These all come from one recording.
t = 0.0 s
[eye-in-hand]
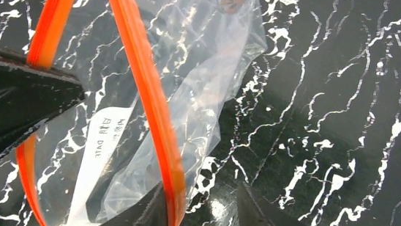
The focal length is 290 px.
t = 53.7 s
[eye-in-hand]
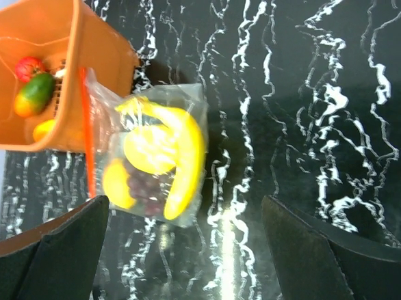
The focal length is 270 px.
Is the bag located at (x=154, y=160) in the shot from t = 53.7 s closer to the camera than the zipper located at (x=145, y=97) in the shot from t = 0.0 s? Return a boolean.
false
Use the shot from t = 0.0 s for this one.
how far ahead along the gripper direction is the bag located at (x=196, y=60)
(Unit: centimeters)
23.4 centimeters
